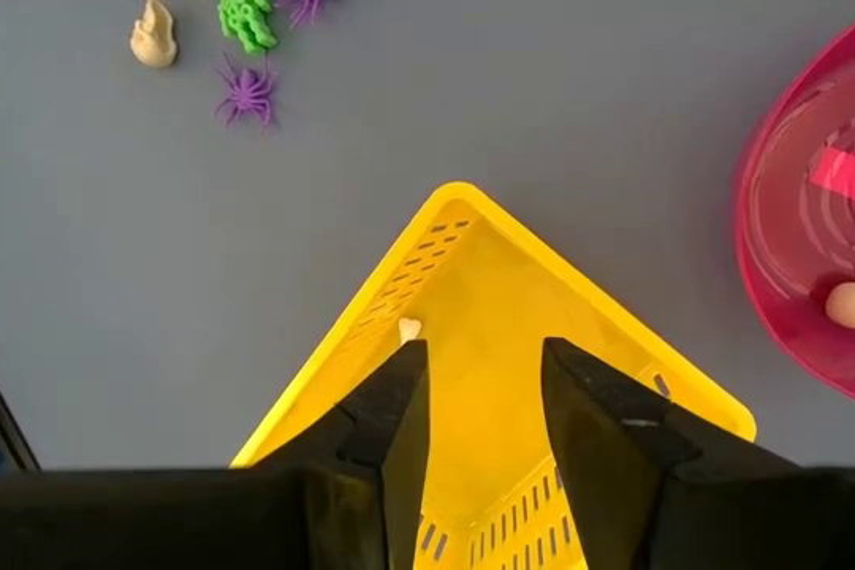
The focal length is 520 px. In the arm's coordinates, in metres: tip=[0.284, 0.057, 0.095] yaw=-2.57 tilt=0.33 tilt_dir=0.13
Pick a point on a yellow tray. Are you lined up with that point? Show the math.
Yellow tray: at (471, 276)
Spot straight below the gripper: (536, 277)
Error right in the image ≈ -0.025 m
Error up in the image ≈ 0.000 m
Image right, in the arm's axes = (cos(yaw), sin(yaw)) = (cos(-2.57), sin(-2.57)) = (-0.841, -0.541)
Image up, in the arm's axes = (-sin(yaw), cos(yaw)) = (0.541, -0.841)
Move = error right × image right + error up × image up = -0.025 × (-0.841, -0.541) + 0.000 × (0.541, -0.841) = (0.021, 0.014) m
New position = tip + move = (0.284, 0.057) + (0.021, 0.014) = (0.305, 0.071) m
Distance to move = √(0.021² + 0.014²) = 0.025 m
Lined up (within 0.02 m)? 0.025 ≥ 0.02, so no
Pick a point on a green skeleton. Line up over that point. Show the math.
Green skeleton: at (238, 30)
Spot straight below the gripper: (536, 277)
Error right in the image ≈ -0.114 m
Error up in the image ≈ 0.092 m
Image right, in the arm's axes = (cos(yaw), sin(yaw)) = (cos(-2.57), sin(-2.57)) = (-0.841, -0.541)
Image up, in the arm's axes = (-sin(yaw), cos(yaw)) = (0.541, -0.841)
Move = error right × image right + error up × image up = -0.114 × (-0.841, -0.541) + 0.092 × (0.541, -0.841) = (0.146, -0.016) m
New position = tip + move = (0.284, 0.057) + (0.146, -0.016) = (0.430, 0.041) m
Distance to move = √(0.146² + (-0.016)²) = 0.147 m
Already lined up (within 0.02 m)? 0.147 ≥ 0.02, so no
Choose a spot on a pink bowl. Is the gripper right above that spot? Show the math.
Pink bowl: at (843, 151)
Spot straight below the gripper: (536, 277)
Error right in the image ≈ 0.095 m
Error up in the image ≈ 0.048 m
Image right, in the arm's axes = (cos(yaw), sin(yaw)) = (cos(-2.57), sin(-2.57)) = (-0.841, -0.541)
Image up, in the arm's axes = (-sin(yaw), cos(yaw)) = (0.541, -0.841)
Move = error right × image right + error up × image up = 0.095 × (-0.841, -0.541) + 0.048 × (0.541, -0.841) = (-0.054, -0.092) m
New position = tip + move = (0.284, 0.057) + (-0.054, -0.092) = (0.230, -0.035) m
Distance to move = √((-0.054)² + (-0.092)²) = 0.107 m
Lined up (within 0.02 m)? 0.107 ≥ 0.02, so no
